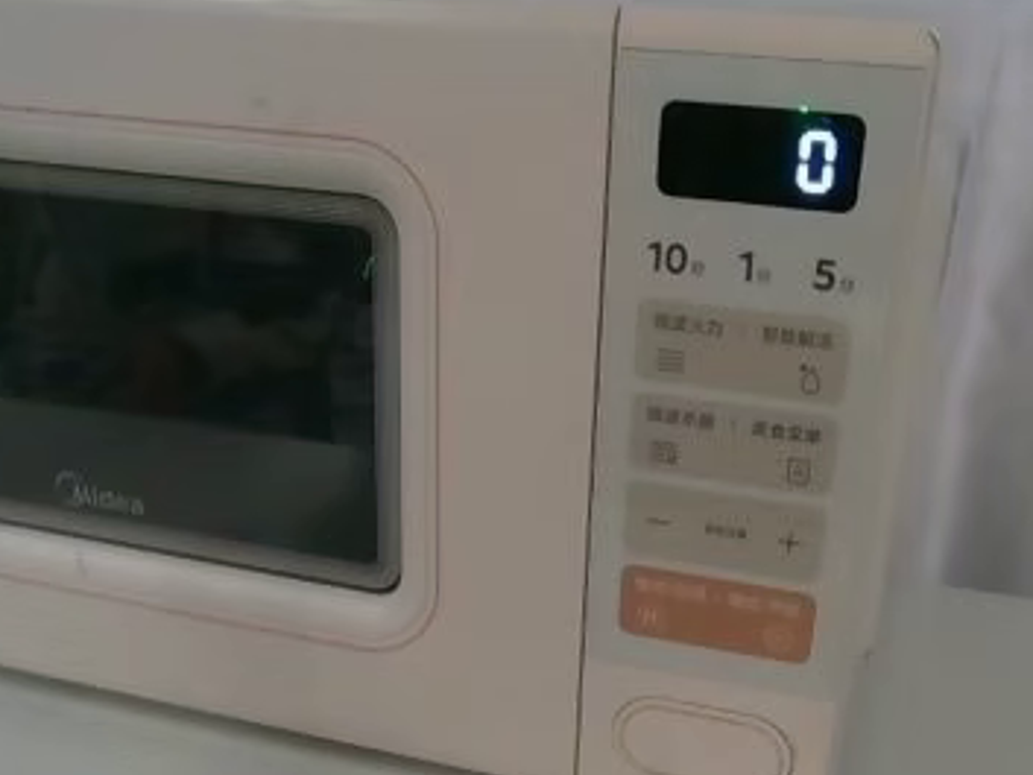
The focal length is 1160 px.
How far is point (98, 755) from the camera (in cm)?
40.1
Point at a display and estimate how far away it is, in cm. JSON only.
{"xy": [759, 156], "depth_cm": 29.3}
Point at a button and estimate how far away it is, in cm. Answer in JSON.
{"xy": [700, 744], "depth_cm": 36.0}
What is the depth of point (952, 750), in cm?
45.1
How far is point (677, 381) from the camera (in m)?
0.319
